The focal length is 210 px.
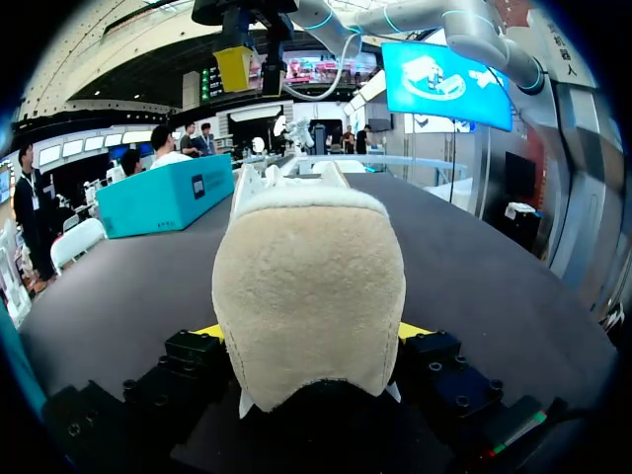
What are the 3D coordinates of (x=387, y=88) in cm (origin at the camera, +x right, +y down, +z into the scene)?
(56.5, -117.7, 121.0)

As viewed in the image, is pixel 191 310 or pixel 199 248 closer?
pixel 191 310

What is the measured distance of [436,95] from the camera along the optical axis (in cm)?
105.3

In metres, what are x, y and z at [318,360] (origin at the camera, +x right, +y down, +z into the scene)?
(0.001, 0.035, 0.055)

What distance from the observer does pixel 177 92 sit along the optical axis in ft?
15.30

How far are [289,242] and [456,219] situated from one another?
436mm

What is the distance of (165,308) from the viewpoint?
0.550 feet

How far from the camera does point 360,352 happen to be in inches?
2.19

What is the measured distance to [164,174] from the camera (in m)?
0.31

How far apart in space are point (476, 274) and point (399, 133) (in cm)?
531.9

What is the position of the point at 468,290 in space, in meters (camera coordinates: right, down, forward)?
(0.164, 0.052, 0.173)

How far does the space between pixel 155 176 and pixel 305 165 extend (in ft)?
5.36

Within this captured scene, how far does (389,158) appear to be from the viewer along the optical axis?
1.95m

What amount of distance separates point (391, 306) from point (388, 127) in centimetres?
582.5

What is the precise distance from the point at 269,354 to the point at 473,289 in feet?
0.72

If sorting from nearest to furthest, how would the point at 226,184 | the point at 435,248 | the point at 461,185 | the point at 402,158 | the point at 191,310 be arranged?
the point at 191,310 → the point at 435,248 → the point at 226,184 → the point at 461,185 → the point at 402,158

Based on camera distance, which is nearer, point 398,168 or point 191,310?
point 191,310

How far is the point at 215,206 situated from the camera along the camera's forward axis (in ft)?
1.70

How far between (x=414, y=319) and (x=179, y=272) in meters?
0.27

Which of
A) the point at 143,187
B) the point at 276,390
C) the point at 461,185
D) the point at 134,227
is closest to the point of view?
the point at 276,390

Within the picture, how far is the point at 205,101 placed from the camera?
5281mm

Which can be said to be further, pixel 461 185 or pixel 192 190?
pixel 461 185

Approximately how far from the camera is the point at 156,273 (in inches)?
8.94
